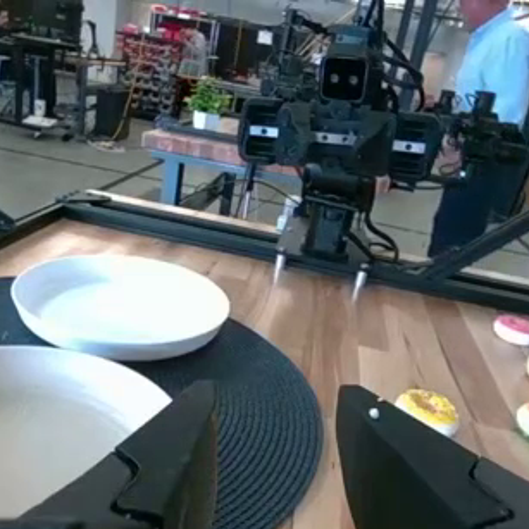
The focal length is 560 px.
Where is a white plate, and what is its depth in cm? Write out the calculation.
Pixel: (128, 309)
Opposite edges: (18, 307), (228, 307)
Size in the image = 228 - 18 = 210 px
Physical size ≈ 18.5 cm
Distance from the camera = focal length * physical size / size in the image = 560 * 18.5 / 210 = 49.3 cm
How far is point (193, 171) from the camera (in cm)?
243.0
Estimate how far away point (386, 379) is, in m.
0.500
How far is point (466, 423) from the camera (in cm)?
45.5
